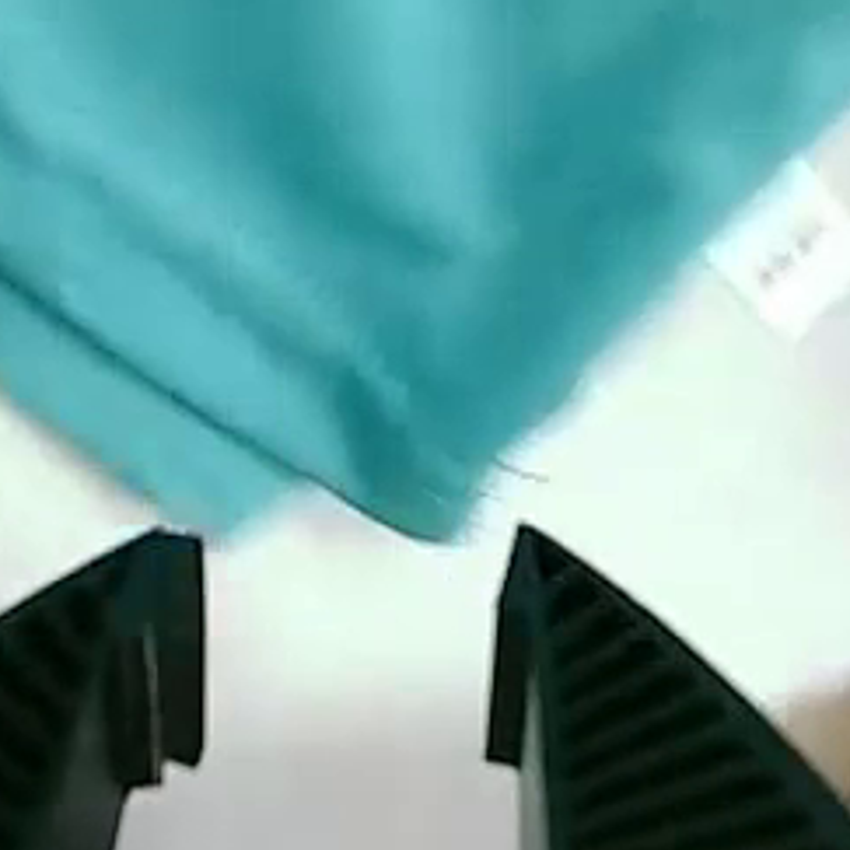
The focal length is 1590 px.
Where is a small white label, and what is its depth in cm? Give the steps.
Position in the image: (792, 250)
Endpoints: (748, 299), (842, 205)
Size in pixels = sqrt((842 - 748)^2 + (299 - 205)^2) = 133 px
Actual size ≈ 1.5 cm
Distance = focal length * actual size / size in pixels = 1590 * 1.5 / 133 = 17.9 cm
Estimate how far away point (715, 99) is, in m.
0.172
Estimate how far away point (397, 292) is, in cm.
18.5
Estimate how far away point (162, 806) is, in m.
0.235
